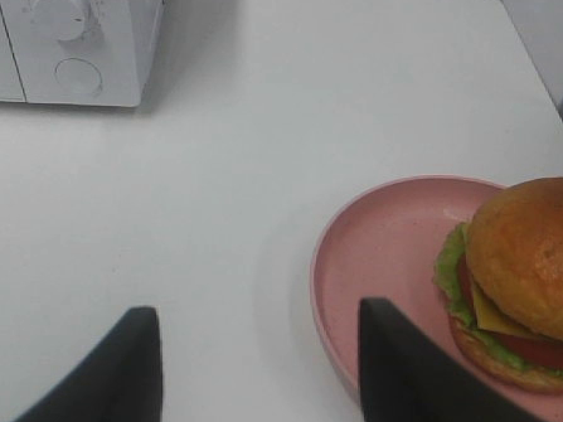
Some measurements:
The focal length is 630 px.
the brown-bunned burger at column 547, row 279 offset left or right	right 15.3cm
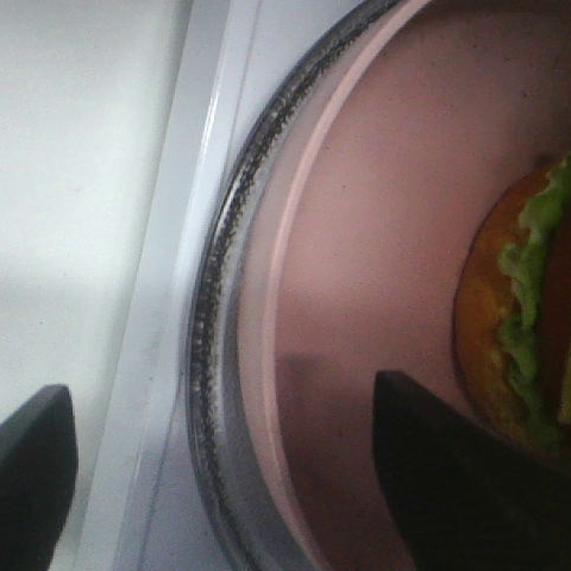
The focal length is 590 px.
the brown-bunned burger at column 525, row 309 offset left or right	right 8.4cm
